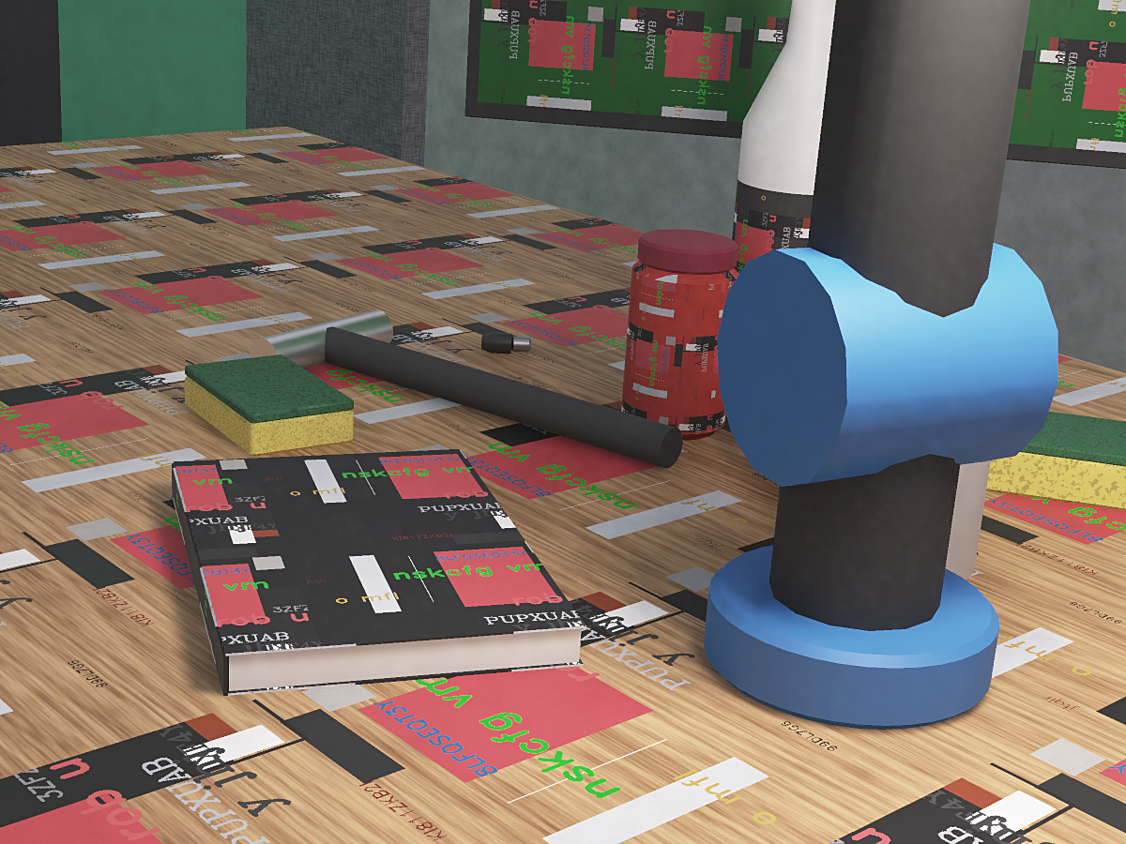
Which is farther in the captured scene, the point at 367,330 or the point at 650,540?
the point at 367,330

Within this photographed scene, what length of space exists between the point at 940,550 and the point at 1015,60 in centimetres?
21.0

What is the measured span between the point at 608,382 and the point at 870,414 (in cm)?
50.1

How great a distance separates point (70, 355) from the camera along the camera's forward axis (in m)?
1.169

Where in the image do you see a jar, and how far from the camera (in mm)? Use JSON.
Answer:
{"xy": [677, 329], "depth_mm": 1054}

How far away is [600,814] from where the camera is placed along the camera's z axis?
26.16 inches

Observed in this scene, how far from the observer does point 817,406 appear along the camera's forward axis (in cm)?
70.7

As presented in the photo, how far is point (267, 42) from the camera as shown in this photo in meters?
3.559

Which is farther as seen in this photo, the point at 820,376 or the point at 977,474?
the point at 977,474

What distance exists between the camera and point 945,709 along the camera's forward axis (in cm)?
74.6

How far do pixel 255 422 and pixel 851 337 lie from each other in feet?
1.401

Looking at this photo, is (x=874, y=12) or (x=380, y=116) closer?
(x=874, y=12)

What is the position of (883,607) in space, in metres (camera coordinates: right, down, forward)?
(0.138, 0.080, 0.750)

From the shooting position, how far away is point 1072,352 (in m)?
3.473

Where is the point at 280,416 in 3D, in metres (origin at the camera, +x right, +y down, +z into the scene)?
(-0.163, -0.003, 1.008)

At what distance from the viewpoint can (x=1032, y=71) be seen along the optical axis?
49.14 inches

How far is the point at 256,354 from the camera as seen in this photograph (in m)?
1.150

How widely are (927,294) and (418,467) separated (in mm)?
343

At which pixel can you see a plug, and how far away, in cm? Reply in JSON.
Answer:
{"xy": [505, 343], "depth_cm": 122.8}
